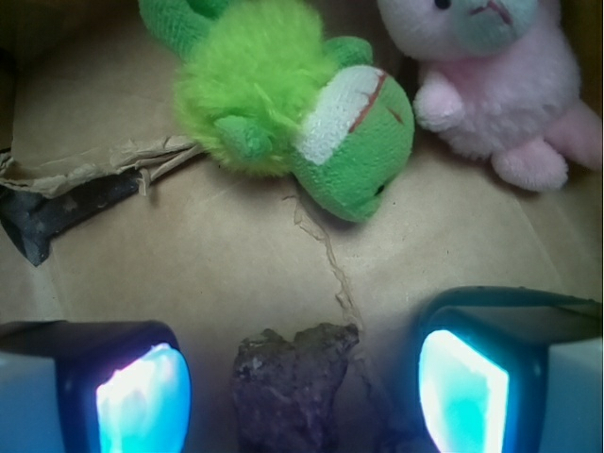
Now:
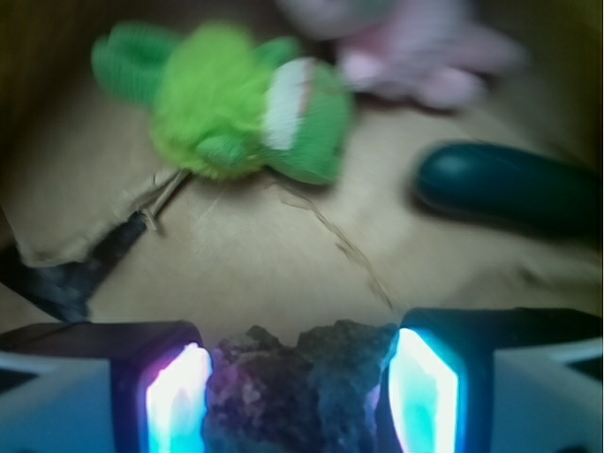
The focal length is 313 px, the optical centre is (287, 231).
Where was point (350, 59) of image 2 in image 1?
[434, 89]
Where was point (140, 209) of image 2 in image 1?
[138, 167]
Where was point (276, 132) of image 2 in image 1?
[316, 140]
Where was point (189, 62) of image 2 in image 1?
[246, 21]
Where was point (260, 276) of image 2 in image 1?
[236, 293]
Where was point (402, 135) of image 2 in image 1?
[460, 201]
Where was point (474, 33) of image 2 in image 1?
[587, 118]
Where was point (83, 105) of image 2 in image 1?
[133, 39]
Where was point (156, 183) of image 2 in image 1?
[166, 146]
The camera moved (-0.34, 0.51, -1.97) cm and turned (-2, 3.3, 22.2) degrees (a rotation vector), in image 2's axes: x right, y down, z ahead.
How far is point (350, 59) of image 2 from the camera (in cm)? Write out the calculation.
In image 1: (434, 89)
Lens distortion: small
With the camera's turn undone = (434, 89) rotated by (2, -3.3, -22.2) degrees = (350, 37)
Disparity in y = 37 - 59 = -22 px
Pixels from centre = 37 - 231 = -194 px
Depth = (focal length * move down - pixels from centre * move ahead) / disparity = (313 * 0.51 - (-194) * (-1.97)) / (-22) = (159.63 - 382.18) / (-22) = -222.55 / (-22) = 10.1 cm
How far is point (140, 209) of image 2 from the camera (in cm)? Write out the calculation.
In image 1: (138, 167)
Lens distortion: small
With the camera's turn undone = (138, 167) rotated by (2, -3.3, -22.2) degrees = (99, 221)
Disparity in x = 99 - 140 = -41 px
Pixels from centre = 99 - 287 = -188 px
Depth = (focal length * move right - pixels from centre * move ahead) / disparity = (313 * (-0.34) - (-188) * (-1.97)) / (-41) = (-106.42 - 370.36) / (-41) = -476.78 / (-41) = 11.6 cm
